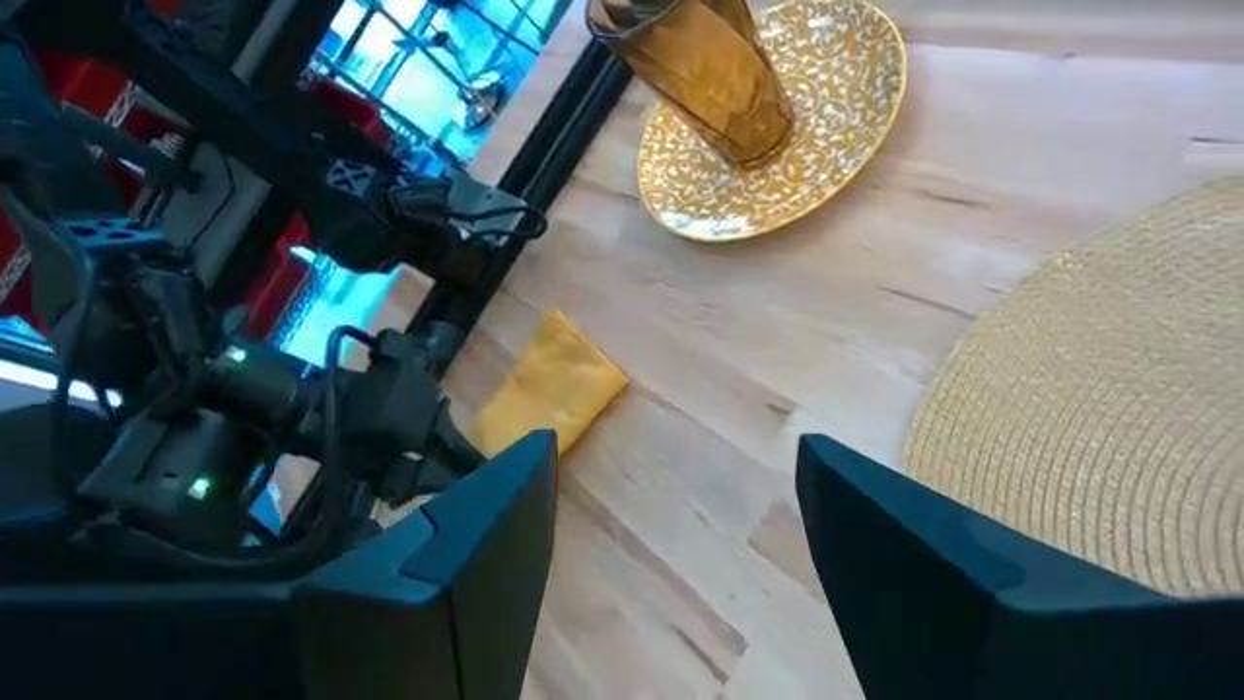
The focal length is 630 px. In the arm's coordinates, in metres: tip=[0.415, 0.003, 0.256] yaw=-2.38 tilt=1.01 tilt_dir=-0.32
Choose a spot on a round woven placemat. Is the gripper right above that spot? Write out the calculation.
Round woven placemat: pixel (1077, 428)
Spot straight below the gripper: (980, 601)
Gap right in the image ≈ 0.060 m
Gap up in the image ≈ 0.074 m
Image right, in the arm's axes = (cos(yaw), sin(yaw)) = (cos(-2.38), sin(-2.38)) = (-0.724, -0.690)
Image up, in the arm's axes = (-sin(yaw), cos(yaw)) = (0.690, -0.724)
Move = gap right × image right + gap up × image up = 0.060 × (-0.724, -0.690) + 0.074 × (0.690, -0.724) = (0.008, -0.095) m
Target = tip + move = (0.415, 0.003) + (0.008, -0.095) = (0.423, -0.092) m
Length of the move = √(0.008² + (-0.095)²) = 0.095 m
Lined up (within 0.02 m)? 0.095 ≥ 0.02, so no
